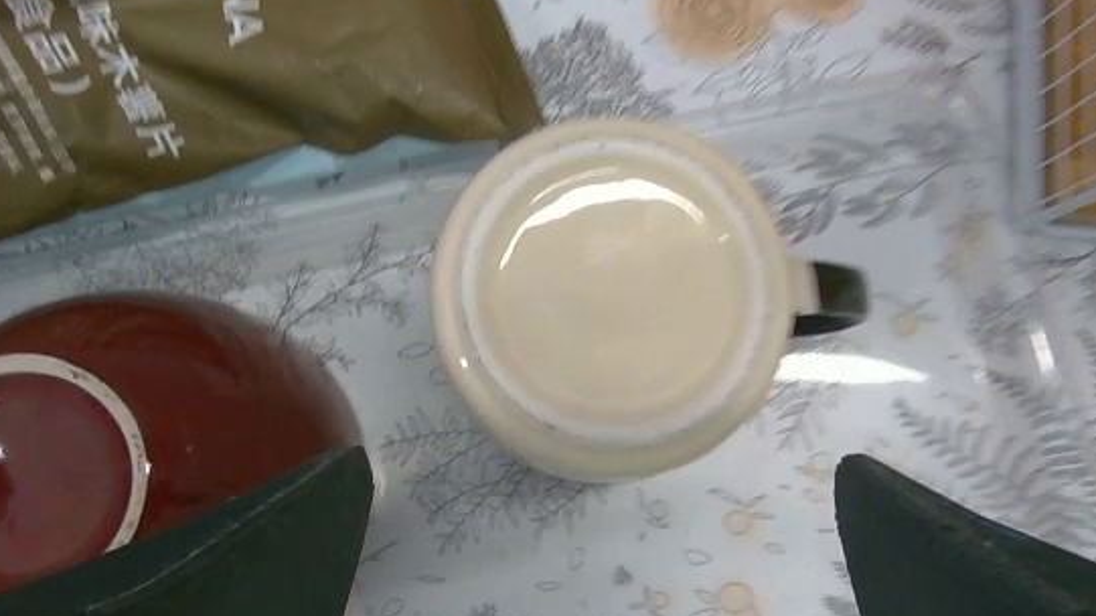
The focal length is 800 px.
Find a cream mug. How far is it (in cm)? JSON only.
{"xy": [604, 296], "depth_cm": 17.5}
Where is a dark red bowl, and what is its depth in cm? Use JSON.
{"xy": [98, 428], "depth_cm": 16.8}
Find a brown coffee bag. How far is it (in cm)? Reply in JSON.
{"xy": [219, 23], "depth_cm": 21.6}
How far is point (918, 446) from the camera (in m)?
0.265
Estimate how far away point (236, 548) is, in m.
0.097
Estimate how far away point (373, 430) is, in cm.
25.2
